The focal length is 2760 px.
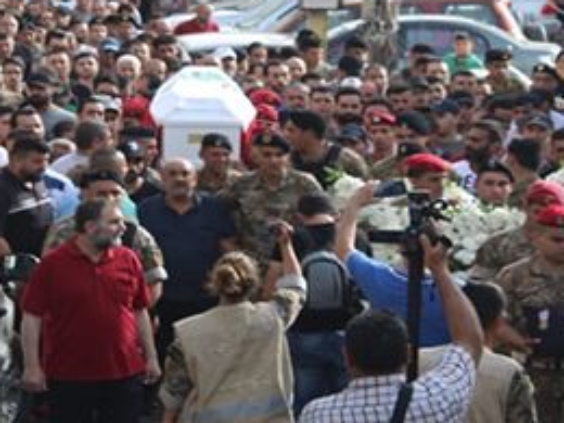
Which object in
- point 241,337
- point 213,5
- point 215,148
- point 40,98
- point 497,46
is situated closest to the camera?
point 241,337

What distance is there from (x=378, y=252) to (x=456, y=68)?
36.8 ft

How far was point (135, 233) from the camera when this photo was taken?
45.4 feet

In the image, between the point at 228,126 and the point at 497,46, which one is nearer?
the point at 228,126

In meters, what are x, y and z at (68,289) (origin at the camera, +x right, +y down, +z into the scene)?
(-0.98, 0.36, 12.64)

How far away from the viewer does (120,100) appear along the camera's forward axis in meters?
21.3

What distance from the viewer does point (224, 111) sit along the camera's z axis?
18.3m

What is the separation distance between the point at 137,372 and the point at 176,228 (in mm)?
1924

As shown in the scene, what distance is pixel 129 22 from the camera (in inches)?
1228

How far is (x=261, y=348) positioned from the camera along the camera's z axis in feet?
38.2

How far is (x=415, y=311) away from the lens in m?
8.86

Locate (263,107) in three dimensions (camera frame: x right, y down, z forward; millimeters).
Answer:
(-135, -763, 20230)

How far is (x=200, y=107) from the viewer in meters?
18.3

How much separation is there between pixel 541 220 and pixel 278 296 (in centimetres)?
122

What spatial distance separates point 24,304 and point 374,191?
1.78 m

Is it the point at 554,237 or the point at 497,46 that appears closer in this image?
the point at 554,237

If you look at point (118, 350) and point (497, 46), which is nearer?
point (118, 350)

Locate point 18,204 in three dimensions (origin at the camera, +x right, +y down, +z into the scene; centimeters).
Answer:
(-148, -4, 1548)

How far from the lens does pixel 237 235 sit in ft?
47.8

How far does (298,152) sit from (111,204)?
3270 mm

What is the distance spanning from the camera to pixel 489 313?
10.5 metres

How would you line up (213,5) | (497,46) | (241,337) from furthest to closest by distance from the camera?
(213,5)
(497,46)
(241,337)

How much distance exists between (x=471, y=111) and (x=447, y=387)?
10854 mm
